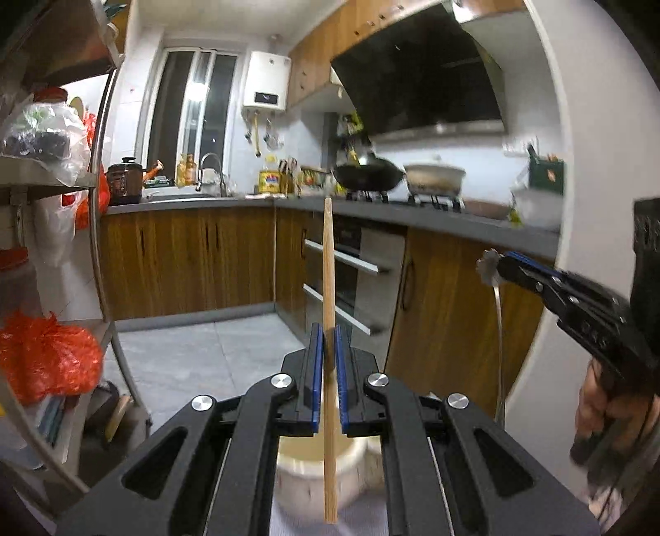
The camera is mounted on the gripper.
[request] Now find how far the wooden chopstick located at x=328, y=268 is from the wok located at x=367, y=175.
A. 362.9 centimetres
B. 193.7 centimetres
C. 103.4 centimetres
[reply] C. 103.4 centimetres
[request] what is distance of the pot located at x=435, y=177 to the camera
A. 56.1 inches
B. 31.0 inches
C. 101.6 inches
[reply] B. 31.0 inches
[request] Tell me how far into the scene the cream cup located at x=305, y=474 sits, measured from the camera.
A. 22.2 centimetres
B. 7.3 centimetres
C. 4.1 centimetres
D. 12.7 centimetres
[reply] D. 12.7 centimetres
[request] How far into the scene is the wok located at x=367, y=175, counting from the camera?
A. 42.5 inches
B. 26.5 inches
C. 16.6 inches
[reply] A. 42.5 inches
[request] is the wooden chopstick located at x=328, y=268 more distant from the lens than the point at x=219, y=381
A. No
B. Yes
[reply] A. No
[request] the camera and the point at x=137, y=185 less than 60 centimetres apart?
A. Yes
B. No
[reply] B. No
